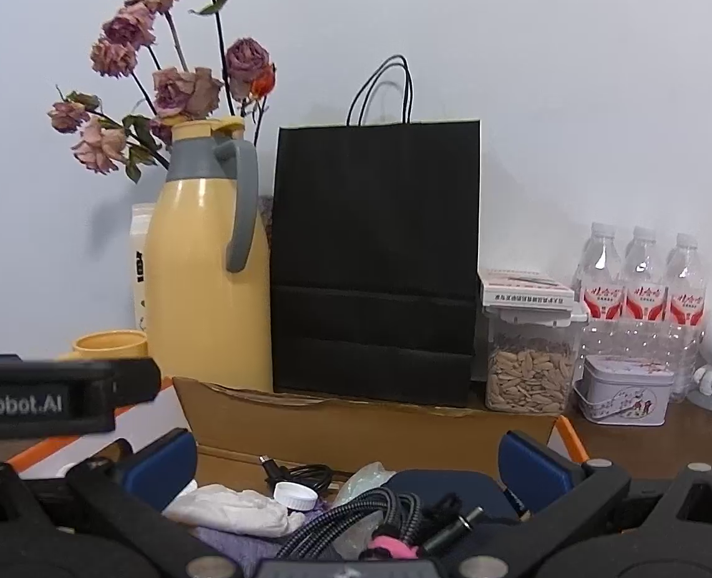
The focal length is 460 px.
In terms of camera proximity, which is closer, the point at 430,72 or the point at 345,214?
the point at 345,214

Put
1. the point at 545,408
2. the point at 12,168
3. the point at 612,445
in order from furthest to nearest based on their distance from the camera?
1. the point at 12,168
2. the point at 545,408
3. the point at 612,445

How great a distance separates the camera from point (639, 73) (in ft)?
1.698

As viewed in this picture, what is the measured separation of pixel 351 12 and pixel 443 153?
0.307 m

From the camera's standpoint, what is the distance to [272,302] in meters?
0.581

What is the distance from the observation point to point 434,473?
0.248m

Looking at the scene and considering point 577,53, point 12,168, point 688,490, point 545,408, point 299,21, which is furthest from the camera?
point 12,168

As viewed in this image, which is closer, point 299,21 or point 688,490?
point 688,490

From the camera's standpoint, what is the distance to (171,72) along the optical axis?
461 millimetres

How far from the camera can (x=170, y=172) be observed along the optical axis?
0.462 metres

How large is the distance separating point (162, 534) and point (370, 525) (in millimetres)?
194

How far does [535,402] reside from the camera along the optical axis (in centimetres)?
48.7

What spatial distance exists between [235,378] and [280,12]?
56.3 cm

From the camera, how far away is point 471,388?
0.569m

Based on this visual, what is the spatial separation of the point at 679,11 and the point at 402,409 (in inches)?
27.68

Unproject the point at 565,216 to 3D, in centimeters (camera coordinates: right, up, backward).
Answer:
(28.1, 10.1, -57.8)

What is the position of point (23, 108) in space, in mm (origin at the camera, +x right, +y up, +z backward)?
(-767, 439, -817)

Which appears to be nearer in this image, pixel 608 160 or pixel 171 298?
pixel 171 298

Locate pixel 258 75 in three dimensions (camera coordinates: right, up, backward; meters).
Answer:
(-0.108, 0.242, -0.476)

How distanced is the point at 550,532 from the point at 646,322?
56.4 cm

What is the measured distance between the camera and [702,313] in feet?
1.614

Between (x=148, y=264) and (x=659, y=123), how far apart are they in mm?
680

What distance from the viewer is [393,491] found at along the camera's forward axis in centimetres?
21.9
